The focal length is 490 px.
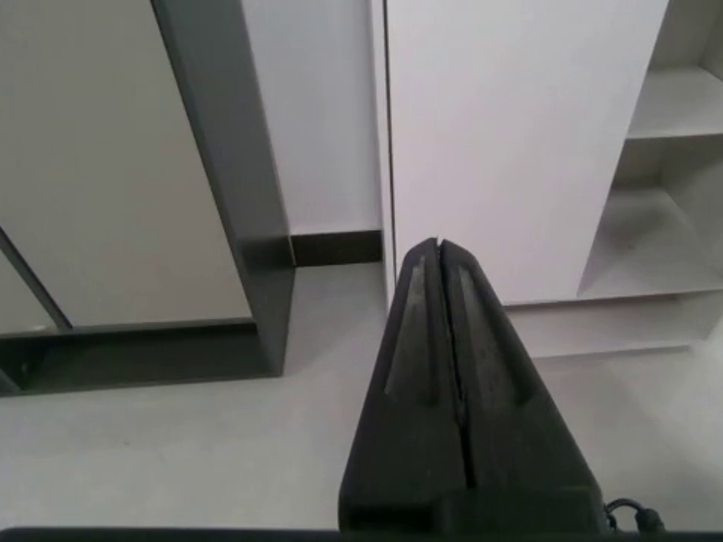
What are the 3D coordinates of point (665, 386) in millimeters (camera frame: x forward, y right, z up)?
(690, 450, -171)

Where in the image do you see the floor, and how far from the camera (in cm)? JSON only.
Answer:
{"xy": [145, 452], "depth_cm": 67.7}

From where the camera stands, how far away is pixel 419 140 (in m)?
0.50

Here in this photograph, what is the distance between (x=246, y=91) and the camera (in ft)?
2.15

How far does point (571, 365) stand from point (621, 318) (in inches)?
4.60

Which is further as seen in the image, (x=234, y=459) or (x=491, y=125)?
(x=234, y=459)

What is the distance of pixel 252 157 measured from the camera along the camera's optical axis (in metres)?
0.66

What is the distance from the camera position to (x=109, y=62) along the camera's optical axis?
43.6cm

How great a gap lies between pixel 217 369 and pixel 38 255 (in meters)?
0.28

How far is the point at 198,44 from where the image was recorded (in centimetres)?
48.4

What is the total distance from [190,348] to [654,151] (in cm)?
80.8

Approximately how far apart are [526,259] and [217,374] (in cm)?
46.6

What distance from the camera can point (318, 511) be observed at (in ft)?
1.97

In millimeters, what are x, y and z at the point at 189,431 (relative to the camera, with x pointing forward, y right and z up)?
(695, -238, -223)

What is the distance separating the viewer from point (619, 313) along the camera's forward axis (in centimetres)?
75.4

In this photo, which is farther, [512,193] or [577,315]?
[577,315]

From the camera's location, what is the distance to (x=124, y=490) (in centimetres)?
64.5
